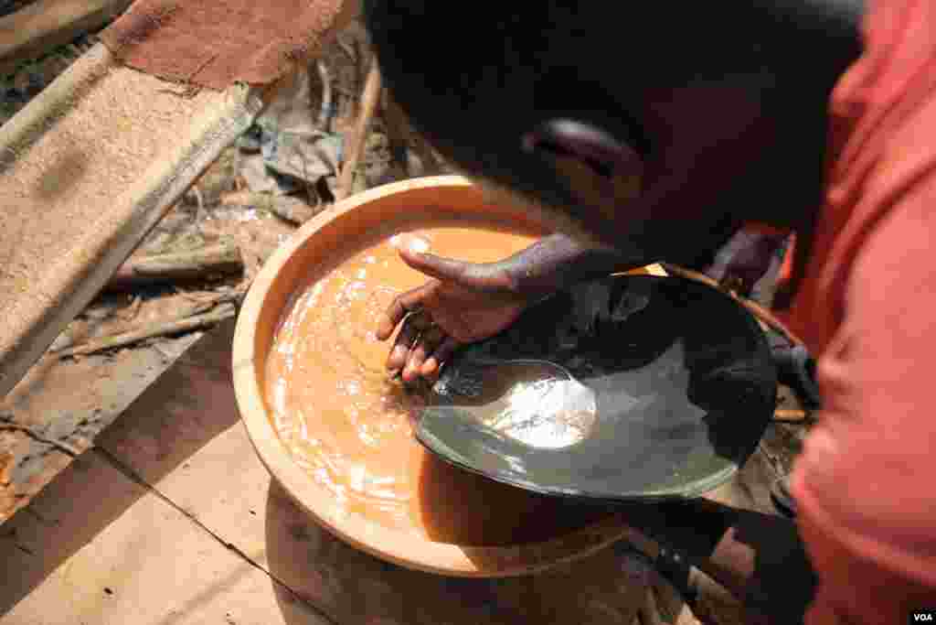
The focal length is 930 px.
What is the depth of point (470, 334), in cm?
92.9
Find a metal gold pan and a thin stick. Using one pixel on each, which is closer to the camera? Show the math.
Metal gold pan: pixel (632, 382), depth ≈ 90.2 cm
Thin stick: pixel (154, 330), depth ≈ 120.6 cm
Depths: 90.2 < 120.6
Closer: metal gold pan
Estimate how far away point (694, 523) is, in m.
0.755
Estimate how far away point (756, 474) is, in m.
1.079
